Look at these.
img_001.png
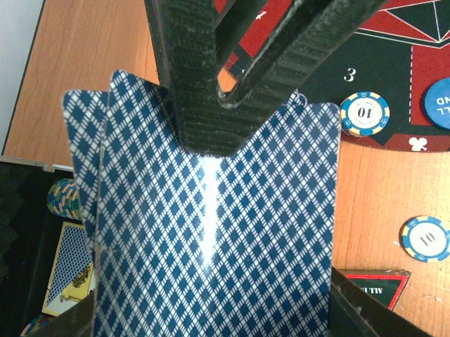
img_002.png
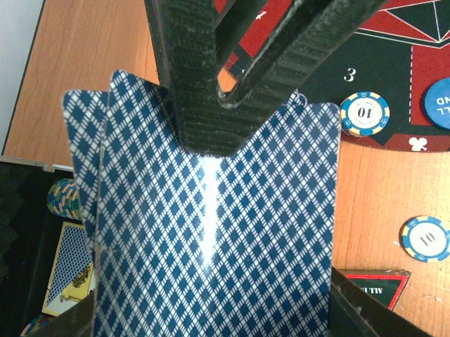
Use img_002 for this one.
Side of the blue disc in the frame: right.
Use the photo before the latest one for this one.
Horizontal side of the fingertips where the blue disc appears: right
